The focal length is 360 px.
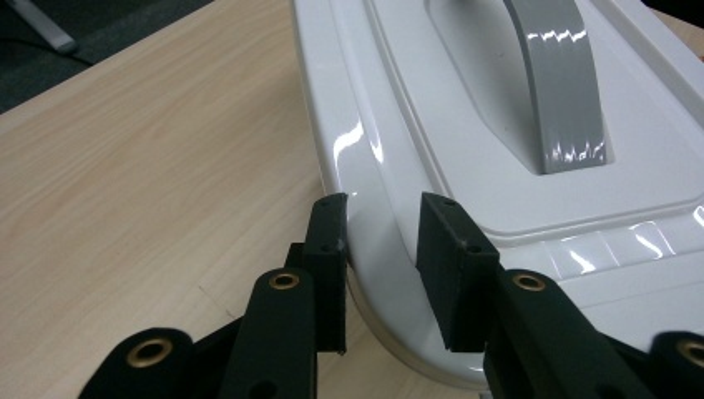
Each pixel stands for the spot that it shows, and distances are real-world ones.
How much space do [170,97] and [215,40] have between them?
82 mm

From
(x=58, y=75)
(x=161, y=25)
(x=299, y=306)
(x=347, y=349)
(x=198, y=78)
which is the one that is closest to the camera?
(x=299, y=306)

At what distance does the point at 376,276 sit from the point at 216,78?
28.9 centimetres

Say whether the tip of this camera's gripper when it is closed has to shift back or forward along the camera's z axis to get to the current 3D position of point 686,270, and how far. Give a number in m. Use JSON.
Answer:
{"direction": "forward", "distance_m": 0.022}

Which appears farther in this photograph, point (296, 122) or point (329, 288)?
point (296, 122)

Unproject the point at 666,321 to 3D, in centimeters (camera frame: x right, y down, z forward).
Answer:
(9.7, 3.8, 11.0)

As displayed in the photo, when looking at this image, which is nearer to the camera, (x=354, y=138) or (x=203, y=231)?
(x=354, y=138)

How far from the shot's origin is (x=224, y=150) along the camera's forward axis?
288mm

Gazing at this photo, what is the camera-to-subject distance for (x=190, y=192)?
26.7 centimetres

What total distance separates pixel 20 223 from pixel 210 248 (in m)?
0.138

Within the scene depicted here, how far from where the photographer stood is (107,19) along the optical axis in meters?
1.452

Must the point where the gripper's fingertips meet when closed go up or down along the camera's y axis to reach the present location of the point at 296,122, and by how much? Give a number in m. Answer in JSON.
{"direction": "up", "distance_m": 0.071}

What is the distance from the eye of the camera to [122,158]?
0.922 ft

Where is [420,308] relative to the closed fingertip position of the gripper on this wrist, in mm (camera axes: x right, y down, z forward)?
(9, 24, -13)

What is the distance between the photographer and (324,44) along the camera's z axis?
6.95 inches

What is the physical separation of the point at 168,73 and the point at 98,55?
53.08 inches

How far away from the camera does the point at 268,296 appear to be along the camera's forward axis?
6.4 cm

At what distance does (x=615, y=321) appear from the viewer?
0.359 feet

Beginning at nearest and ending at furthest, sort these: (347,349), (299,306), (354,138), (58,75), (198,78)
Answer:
1. (299,306)
2. (354,138)
3. (347,349)
4. (198,78)
5. (58,75)

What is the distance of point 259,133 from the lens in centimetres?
29.7

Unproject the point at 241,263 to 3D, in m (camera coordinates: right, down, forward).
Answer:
(-0.073, 0.043, 0.240)

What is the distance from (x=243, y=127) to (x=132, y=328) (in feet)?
0.548

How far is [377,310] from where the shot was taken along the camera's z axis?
0.323 ft

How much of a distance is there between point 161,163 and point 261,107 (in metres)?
0.093

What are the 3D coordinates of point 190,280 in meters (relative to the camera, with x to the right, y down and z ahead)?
(-0.105, 0.053, 0.234)

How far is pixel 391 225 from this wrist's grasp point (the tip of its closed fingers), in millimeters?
10

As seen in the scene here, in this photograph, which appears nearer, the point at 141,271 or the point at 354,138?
the point at 354,138
